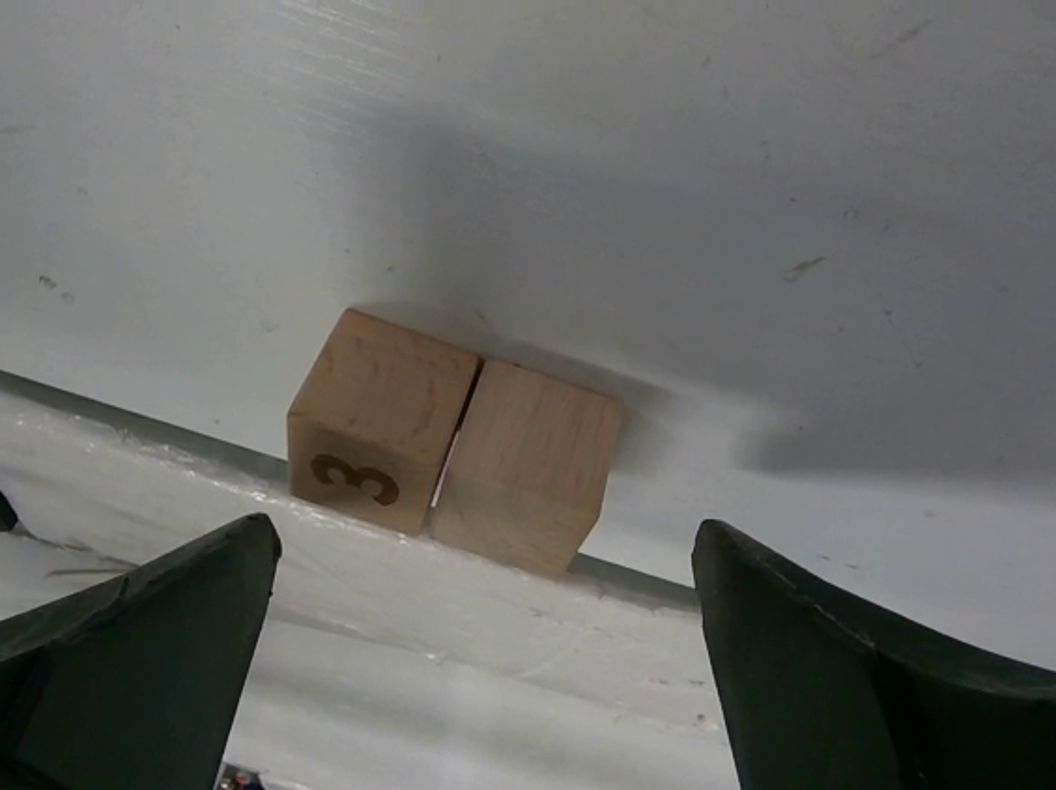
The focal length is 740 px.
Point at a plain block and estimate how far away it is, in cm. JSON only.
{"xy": [531, 469], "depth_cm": 14.0}
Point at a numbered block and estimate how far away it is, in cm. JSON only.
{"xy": [378, 430], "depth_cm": 13.6}
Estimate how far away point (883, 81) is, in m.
0.093
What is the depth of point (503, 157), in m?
0.115
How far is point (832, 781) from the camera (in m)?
0.086
